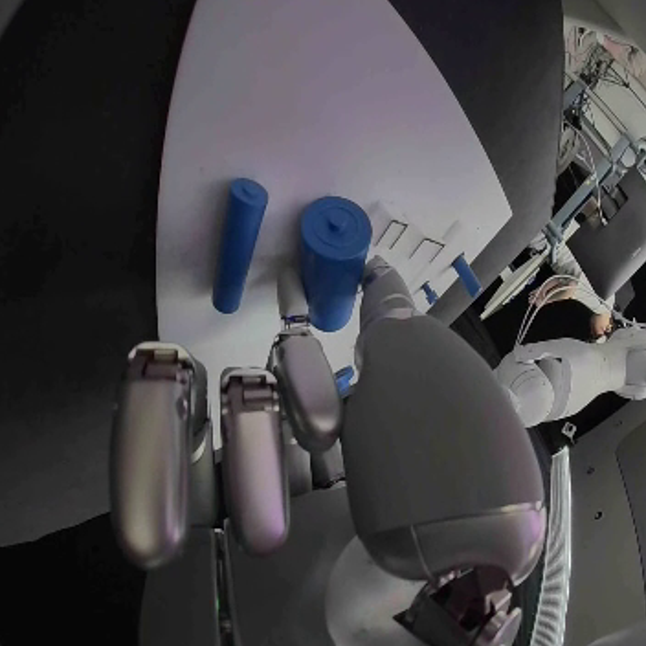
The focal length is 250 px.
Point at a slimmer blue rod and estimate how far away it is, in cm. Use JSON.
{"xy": [237, 245], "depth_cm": 8.5}
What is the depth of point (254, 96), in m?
0.062
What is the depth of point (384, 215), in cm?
13.7
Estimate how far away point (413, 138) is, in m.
0.113
